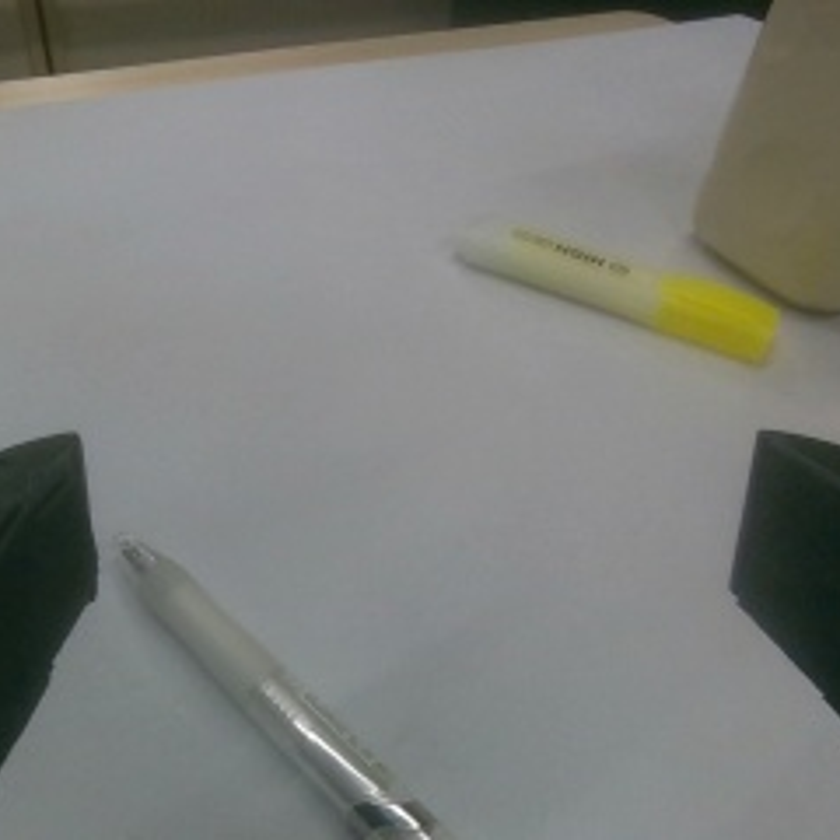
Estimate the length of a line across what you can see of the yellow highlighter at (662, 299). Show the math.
Physical span: about 11.3 cm
Edge pixels: (471, 235), (773, 336)
Span in the image = sqrt((773 - 471)^2 + (336 - 235)^2) = 318 px
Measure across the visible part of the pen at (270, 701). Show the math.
Physical span: about 1.3 cm
Edge pixels: (249, 723), (293, 679)
Span in the image = sqrt((293 - 249)^2 + (723 - 679)^2) = 62 px
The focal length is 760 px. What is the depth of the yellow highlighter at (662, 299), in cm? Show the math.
Depth = focal length * physical span / span in the image = 760 * 11.3 / 318 = 27.0 cm
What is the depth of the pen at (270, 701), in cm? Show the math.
Depth = focal length * physical span / span in the image = 760 * 1.3 / 62 = 15.9 cm
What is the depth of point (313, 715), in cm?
16.1
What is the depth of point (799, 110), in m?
0.262
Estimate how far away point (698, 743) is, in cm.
16.5
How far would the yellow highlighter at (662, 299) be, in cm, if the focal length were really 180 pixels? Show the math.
Depth = focal length * physical span / span in the image = 180 * 11.3 / 318 = 6.4 cm
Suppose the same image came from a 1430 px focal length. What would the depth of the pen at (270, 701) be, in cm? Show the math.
Depth = focal length * physical span / span in the image = 1430 * 1.3 / 62 = 30.0 cm
